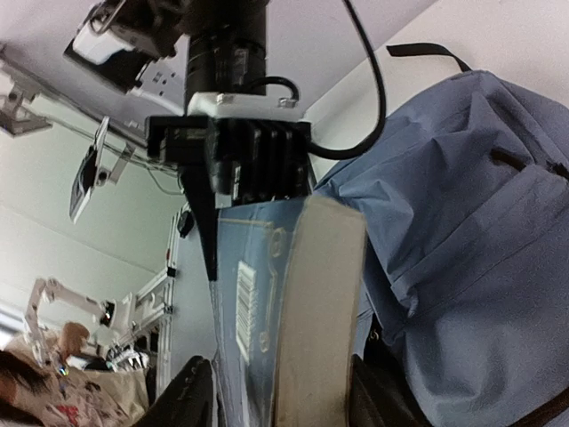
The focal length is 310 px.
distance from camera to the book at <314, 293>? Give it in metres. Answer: 0.072 m
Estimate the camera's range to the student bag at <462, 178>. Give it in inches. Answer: 11.4 in
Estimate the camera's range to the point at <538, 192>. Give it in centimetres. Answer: 21.8 cm
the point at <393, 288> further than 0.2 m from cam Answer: yes
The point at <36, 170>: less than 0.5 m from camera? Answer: no
